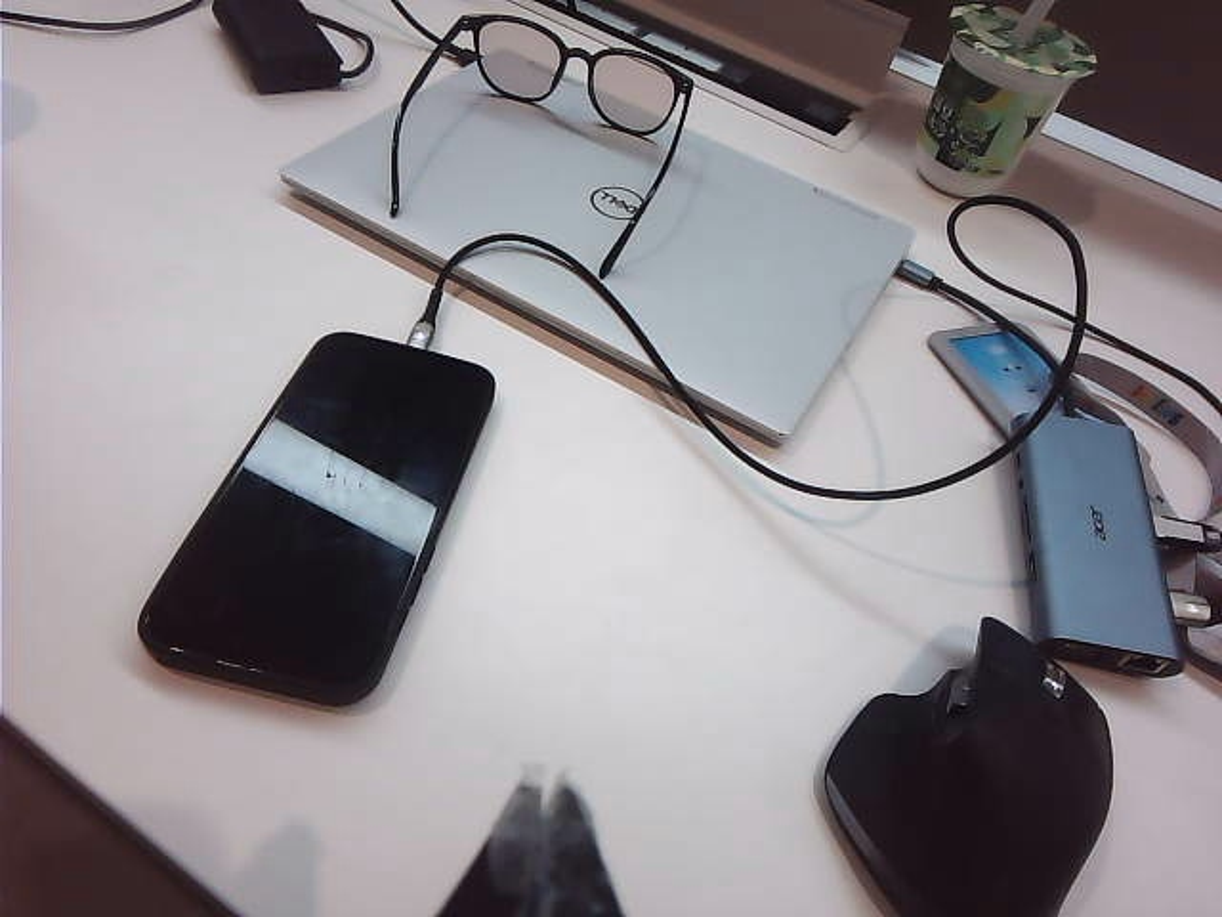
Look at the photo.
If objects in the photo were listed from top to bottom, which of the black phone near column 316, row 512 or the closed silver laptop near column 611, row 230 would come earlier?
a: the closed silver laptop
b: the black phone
a: the closed silver laptop
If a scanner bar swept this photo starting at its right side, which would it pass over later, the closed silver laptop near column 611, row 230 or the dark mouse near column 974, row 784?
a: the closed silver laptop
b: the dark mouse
a: the closed silver laptop
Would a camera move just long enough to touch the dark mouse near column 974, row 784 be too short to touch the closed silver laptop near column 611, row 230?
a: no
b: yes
b: yes
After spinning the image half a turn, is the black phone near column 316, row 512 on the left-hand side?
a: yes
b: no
b: no
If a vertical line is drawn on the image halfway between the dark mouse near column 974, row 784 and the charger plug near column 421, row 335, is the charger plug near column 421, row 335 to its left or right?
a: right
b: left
b: left
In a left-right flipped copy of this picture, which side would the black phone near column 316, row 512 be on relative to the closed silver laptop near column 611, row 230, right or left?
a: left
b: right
b: right
